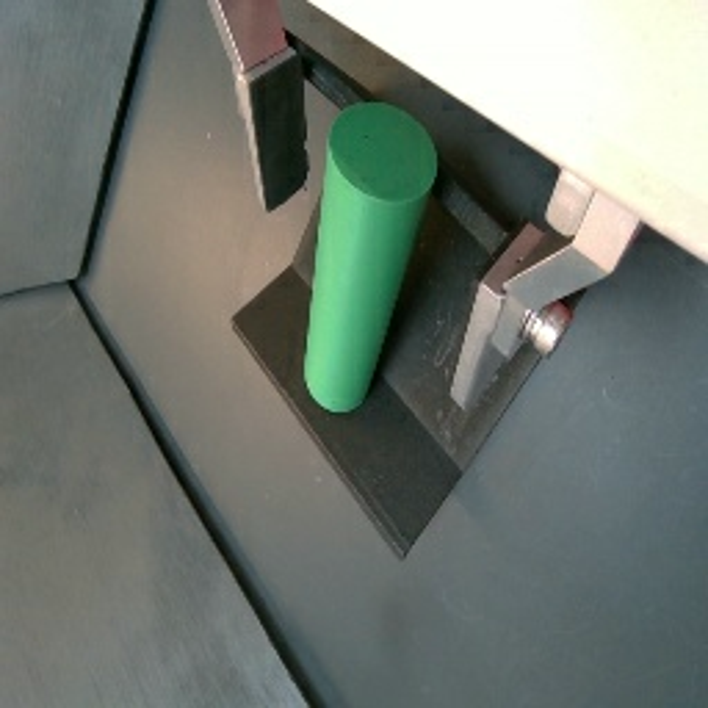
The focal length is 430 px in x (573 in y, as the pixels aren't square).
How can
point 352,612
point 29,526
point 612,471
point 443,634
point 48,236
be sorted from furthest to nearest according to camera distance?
point 48,236, point 29,526, point 352,612, point 443,634, point 612,471

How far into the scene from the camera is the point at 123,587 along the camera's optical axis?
275 millimetres

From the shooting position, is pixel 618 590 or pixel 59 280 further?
pixel 59 280

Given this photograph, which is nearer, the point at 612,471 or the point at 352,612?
the point at 612,471

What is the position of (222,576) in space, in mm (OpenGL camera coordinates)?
(-79, -108, -277)

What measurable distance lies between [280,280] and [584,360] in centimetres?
14.6

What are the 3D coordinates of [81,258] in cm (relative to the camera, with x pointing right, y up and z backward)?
(-21.1, 5.7, -34.1)

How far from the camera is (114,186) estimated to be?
319mm

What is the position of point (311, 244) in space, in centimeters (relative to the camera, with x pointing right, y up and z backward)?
(-1.8, 4.3, -22.5)

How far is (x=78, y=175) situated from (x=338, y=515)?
0.868 feet

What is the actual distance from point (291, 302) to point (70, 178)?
8.31 inches

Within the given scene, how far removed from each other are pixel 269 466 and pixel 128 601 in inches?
4.46

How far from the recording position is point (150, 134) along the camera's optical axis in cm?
29.3

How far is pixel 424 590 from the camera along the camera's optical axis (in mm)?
218

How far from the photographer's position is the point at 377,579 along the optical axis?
0.759ft

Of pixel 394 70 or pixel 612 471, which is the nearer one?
pixel 612 471

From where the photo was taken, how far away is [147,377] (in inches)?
12.60

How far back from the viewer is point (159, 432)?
0.32m

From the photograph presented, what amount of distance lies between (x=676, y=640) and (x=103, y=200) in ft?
1.28

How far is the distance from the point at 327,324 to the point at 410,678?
0.16 m

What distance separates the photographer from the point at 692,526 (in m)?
0.16

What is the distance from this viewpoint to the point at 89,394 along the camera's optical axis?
32.2 centimetres

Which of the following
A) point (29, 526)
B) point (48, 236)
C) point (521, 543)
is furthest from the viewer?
point (48, 236)
